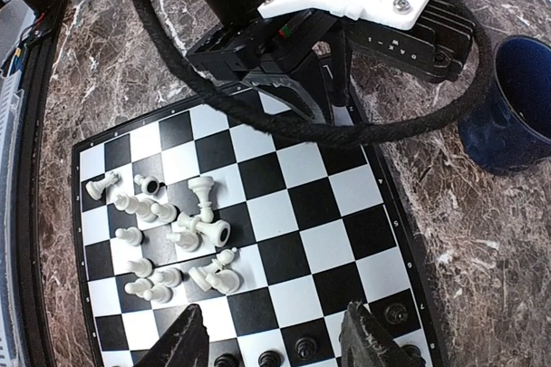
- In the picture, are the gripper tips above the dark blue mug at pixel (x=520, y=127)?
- No.
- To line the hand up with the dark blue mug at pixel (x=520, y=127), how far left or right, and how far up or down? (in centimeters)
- Just 15.2 cm to the right and 4.2 cm up.
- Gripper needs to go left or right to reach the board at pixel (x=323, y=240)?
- Right, I think.
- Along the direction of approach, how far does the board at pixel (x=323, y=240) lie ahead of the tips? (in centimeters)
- 10.5 cm from the fingertips.
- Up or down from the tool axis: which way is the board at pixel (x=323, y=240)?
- In the gripper's own frame, pointing straight at the board at pixel (x=323, y=240) requires the gripper to move down.
